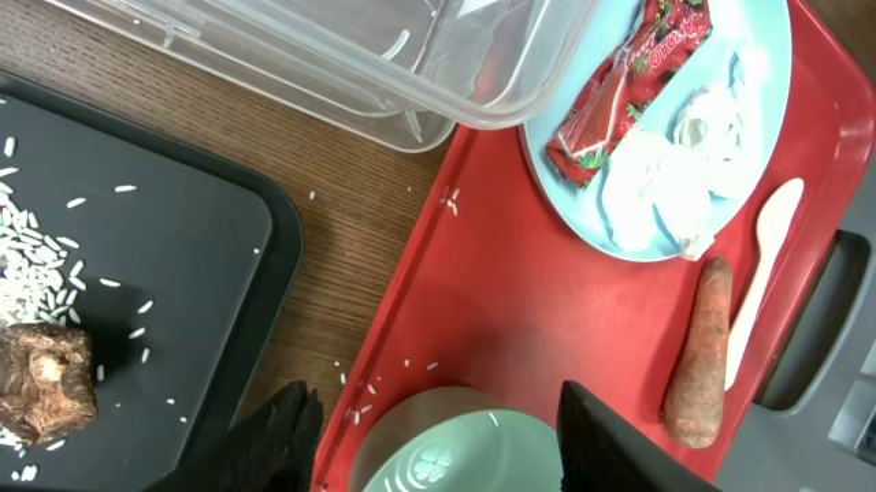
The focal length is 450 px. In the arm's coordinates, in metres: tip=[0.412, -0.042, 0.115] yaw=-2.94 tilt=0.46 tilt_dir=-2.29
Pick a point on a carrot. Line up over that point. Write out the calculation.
Carrot: at (694, 397)
Where the gripper would land: (340, 271)
Gap right in the image ≈ 0.219 m
Gap up in the image ≈ -0.096 m
Image right, in the arm's axes = (cos(yaw), sin(yaw)) = (cos(-2.94), sin(-2.94)) = (-0.980, -0.200)
Image up, in the arm's axes = (-sin(yaw), cos(yaw)) = (0.200, -0.980)
Move = gap right * image right + gap up * image up = 0.219 * (-0.980, -0.200) + (-0.096) * (0.200, -0.980) = (-0.234, 0.050) m
Target = tip + move = (0.412, -0.042) + (-0.234, 0.050) = (0.178, 0.008) m
Distance to move = sqrt((-0.234)^2 + 0.050^2) = 0.239 m
Lined up before moving (within 0.02 m)? 0.239 >= 0.02, so no
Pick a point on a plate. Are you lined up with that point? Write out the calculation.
Plate: at (743, 25)
Where the gripper would land: (340, 271)
Gap right in the image ≈ 0.228 m
Gap up in the image ≈ 0.130 m
Image right, in the arm's axes = (cos(yaw), sin(yaw)) = (cos(-2.94), sin(-2.94)) = (-0.980, -0.200)
Image up, in the arm's axes = (-sin(yaw), cos(yaw)) = (0.200, -0.980)
Move = gap right * image right + gap up * image up = 0.228 * (-0.980, -0.200) + 0.130 * (0.200, -0.980) = (-0.197, -0.173) m
Target = tip + move = (0.412, -0.042) + (-0.197, -0.173) = (0.215, -0.215) m
Distance to move = sqrt((-0.197)^2 + (-0.173)^2) = 0.262 m
Lined up (within 0.02 m)? 0.262 >= 0.02, so no
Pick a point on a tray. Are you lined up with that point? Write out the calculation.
Tray: at (512, 306)
Where the gripper would land: (340, 271)
Gap right in the image ≈ 0.094 m
Gap up in the image ≈ -0.026 m
Image right, in the arm's axes = (cos(yaw), sin(yaw)) = (cos(-2.94), sin(-2.94)) = (-0.980, -0.200)
Image up, in the arm's axes = (-sin(yaw), cos(yaw)) = (0.200, -0.980)
Move = gap right * image right + gap up * image up = 0.094 * (-0.980, -0.200) + (-0.026) * (0.200, -0.980) = (-0.097, 0.007) m
Target = tip + move = (0.412, -0.042) + (-0.097, 0.007) = (0.315, -0.035) m
Distance to move = sqrt((-0.097)^2 + 0.007^2) = 0.097 m
Lined up (within 0.02 m)? 0.097 >= 0.02, so no
